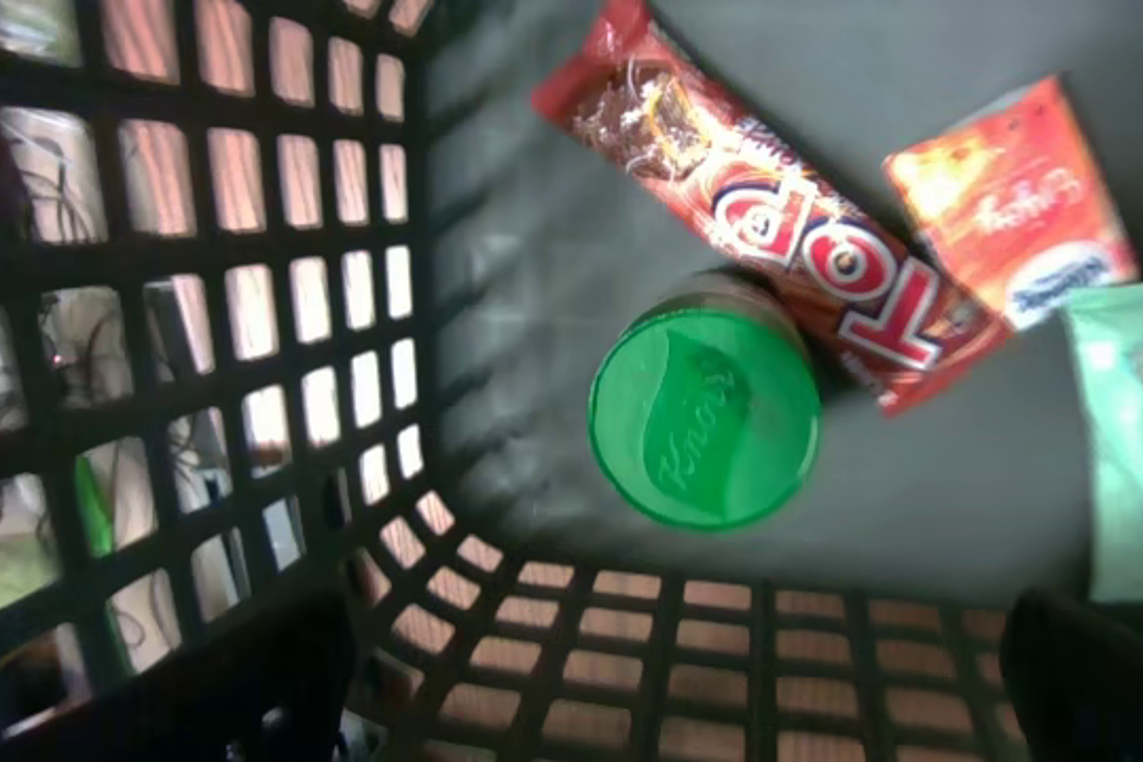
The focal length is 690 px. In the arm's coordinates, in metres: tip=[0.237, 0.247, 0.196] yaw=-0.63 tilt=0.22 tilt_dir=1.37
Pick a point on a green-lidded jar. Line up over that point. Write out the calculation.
Green-lidded jar: at (701, 409)
Spot straight below the gripper: (694, 455)
Gap right in the picture: about 0.002 m
Gap up in the picture: about 0.010 m
Picture right, in the arm's axes = (cos(yaw), sin(yaw)) = (cos(-0.63), sin(-0.63)) = (0.808, -0.589)
Picture up, in the arm's axes = (-sin(yaw), cos(yaw)) = (0.589, 0.808)
Move = gap right * picture right + gap up * picture up = 0.002 * (0.808, -0.589) + 0.010 * (0.589, 0.808) = (0.008, 0.007) m
Goal = tip + move = (0.237, 0.247) + (0.008, 0.007) = (0.245, 0.254) m
Distance to move = sqrt(0.008^2 + 0.007^2) = 0.011 m
Lined up to begin with (within 0.02 m)? 0.011 < 0.02, so yes
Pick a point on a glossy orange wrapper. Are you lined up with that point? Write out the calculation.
Glossy orange wrapper: at (998, 183)
Spot straight below the gripper: (694, 455)
Gap right in the picture: about 0.090 m
Gap up in the picture: about 0.063 m
Picture right, in the arm's axes = (cos(yaw), sin(yaw)) = (cos(-0.63), sin(-0.63)) = (0.808, -0.589)
Picture up, in the arm's axes = (-sin(yaw), cos(yaw)) = (0.589, 0.808)
Move = gap right * picture right + gap up * picture up = 0.090 * (0.808, -0.589) + 0.063 * (0.589, 0.808) = (0.110, -0.002) m
Goal = tip + move = (0.237, 0.247) + (0.110, -0.002) = (0.347, 0.245) m
Distance to move = sqrt(0.110^2 + (-0.002)^2) = 0.110 m
Lined up (within 0.02 m)? 0.110 >= 0.02, so no
